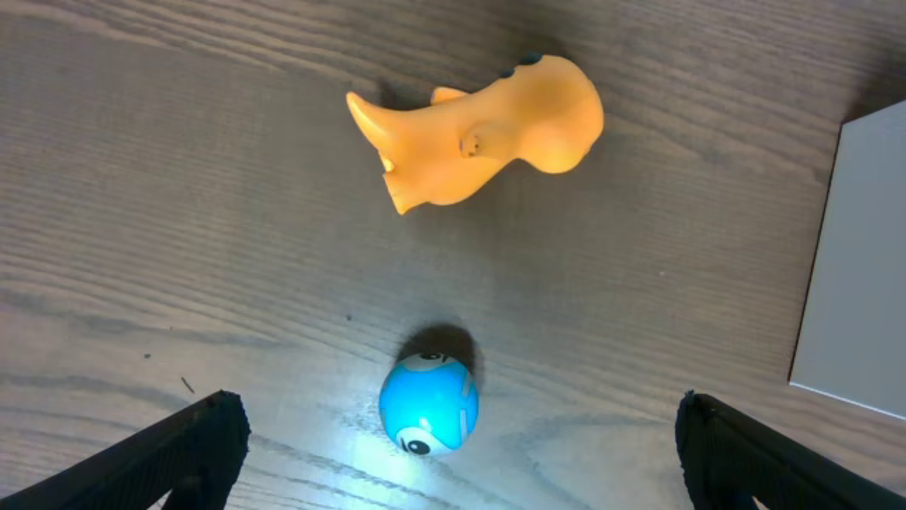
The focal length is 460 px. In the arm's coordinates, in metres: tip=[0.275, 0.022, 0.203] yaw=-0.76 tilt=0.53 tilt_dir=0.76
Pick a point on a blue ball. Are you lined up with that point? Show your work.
Blue ball: pixel (429, 391)
Going straight down, the gripper lands at: (444, 330)
Offset right in the image ≈ -0.008 m
Offset up in the image ≈ -0.028 m
Image right, in the arm's axes = (cos(yaw), sin(yaw)) = (cos(-0.76), sin(-0.76)) = (0.725, -0.689)
Image up, in the arm's axes = (-sin(yaw), cos(yaw)) = (0.689, 0.725)
Move = offset right * image right + offset up * image up = -0.008 * (0.725, -0.689) + (-0.028) * (0.689, 0.725) = (-0.025, -0.015) m
Goal = tip + move = (0.275, 0.022) + (-0.025, -0.015) = (0.250, 0.007) m
Distance to move = sqrt((-0.025)^2 + (-0.015)^2) = 0.029 m
Lined up (within 0.02 m)? 0.029 >= 0.02, so no
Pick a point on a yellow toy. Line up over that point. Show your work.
Yellow toy: pixel (530, 119)
Going straight down, the gripper lands at: (444, 330)
Offset right in the image ≈ 0.046 m
Offset up in the image ≈ 0.123 m
Image right, in the arm's axes = (cos(yaw), sin(yaw)) = (cos(-0.76), sin(-0.76)) = (0.725, -0.689)
Image up, in the arm's axes = (-sin(yaw), cos(yaw)) = (0.689, 0.725)
Move = offset right * image right + offset up * image up = 0.046 * (0.725, -0.689) + 0.123 * (0.689, 0.725) = (0.118, 0.057) m
Goal = tip + move = (0.275, 0.022) + (0.118, 0.057) = (0.393, 0.079) m
Distance to move = sqrt(0.118^2 + 0.057^2) = 0.131 m
Lined up to begin with (within 0.02 m)? 0.131 >= 0.02, so no
